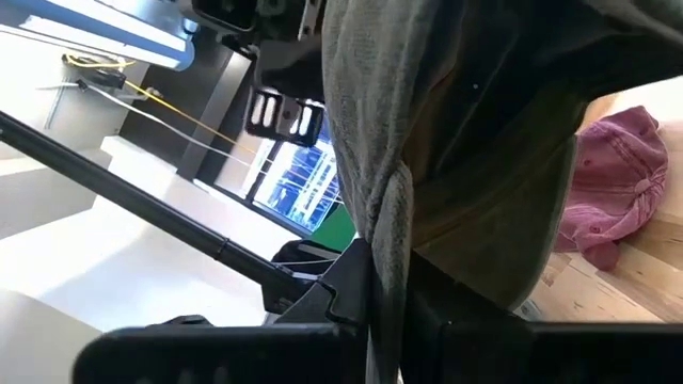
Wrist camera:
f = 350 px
Input: How far is the surface at 65,129 from me, looking through this camera?
A) 287 centimeters
B) 138 centimeters
Output: A
Input: the depth at the surface at 379,310?
A) 8 centimeters
B) 25 centimeters
C) 12 centimeters
D) 17 centimeters
Output: A
Input: Please tell me the depth of the surface at 36,36 as seen from the camera.
A) 240 centimeters
B) 50 centimeters
C) 85 centimeters
D) 143 centimeters
Output: D
Input: Depth to the surface at 190,160, please.
A) 187 centimeters
B) 358 centimeters
C) 97 centimeters
Output: B
Input: What's the camera's distance to the surface at 204,53?
A) 661 centimeters
B) 335 centimeters
C) 470 centimeters
Output: B
